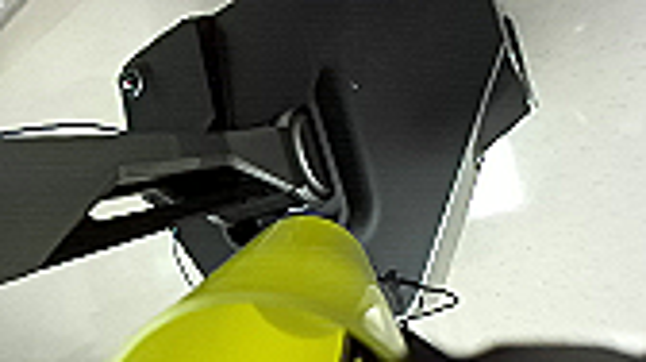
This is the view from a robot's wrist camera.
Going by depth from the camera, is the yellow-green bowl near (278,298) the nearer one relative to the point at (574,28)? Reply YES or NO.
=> YES
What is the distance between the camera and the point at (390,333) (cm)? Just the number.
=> 9.7
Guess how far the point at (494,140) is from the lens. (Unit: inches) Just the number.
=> 18.4
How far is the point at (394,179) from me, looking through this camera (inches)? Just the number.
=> 17.0
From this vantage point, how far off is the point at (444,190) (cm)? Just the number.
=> 40.7
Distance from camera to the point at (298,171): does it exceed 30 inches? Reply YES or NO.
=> NO
